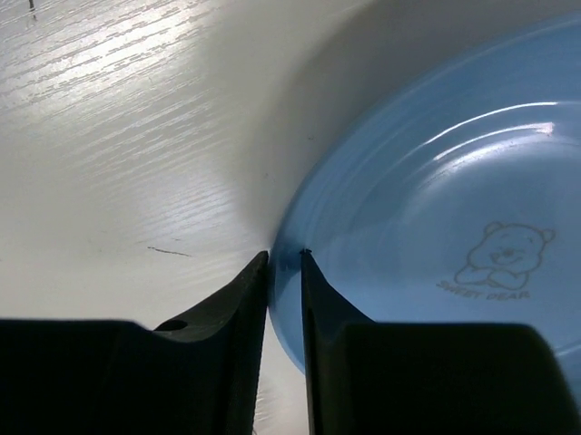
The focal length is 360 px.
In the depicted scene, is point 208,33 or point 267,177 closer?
point 208,33

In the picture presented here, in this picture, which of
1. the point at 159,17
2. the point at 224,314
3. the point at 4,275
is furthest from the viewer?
the point at 4,275

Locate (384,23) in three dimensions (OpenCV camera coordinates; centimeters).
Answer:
(2.6, -5.9, 10.8)

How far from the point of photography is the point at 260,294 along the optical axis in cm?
12.3

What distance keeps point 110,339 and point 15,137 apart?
0.125m

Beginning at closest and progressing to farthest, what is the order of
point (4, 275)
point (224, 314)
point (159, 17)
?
point (224, 314), point (159, 17), point (4, 275)

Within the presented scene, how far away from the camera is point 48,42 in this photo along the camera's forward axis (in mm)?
106

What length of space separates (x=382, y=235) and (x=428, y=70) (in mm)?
66

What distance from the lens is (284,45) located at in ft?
0.362

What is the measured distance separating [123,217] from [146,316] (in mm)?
60

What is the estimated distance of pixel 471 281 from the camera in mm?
163

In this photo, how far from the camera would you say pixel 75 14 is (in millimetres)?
103

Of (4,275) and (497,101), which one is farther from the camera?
(4,275)

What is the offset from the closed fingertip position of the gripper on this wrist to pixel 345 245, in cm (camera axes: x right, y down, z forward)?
(2.6, -0.6, 0.4)

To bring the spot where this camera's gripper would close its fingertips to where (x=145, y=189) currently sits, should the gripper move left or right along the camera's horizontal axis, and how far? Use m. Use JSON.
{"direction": "left", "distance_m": 0.053}

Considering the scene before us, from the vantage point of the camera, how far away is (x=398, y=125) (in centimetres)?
12.5

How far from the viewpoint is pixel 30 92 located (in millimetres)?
114

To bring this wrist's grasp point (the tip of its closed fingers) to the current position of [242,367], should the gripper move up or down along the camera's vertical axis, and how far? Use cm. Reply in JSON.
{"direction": "down", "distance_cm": 1.9}

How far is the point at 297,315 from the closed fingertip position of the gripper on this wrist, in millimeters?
33

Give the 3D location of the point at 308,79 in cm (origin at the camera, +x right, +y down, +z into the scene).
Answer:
(0.3, -4.4, 11.6)

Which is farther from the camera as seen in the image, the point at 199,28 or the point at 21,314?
the point at 21,314

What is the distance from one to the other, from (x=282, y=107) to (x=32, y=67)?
7.9 cm

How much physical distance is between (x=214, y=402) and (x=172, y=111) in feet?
0.306

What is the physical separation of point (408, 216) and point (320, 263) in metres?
0.042

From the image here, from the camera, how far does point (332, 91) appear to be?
0.119 m

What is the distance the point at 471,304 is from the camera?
0.562ft

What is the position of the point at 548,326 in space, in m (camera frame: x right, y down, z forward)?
(0.131, 0.059, 0.184)
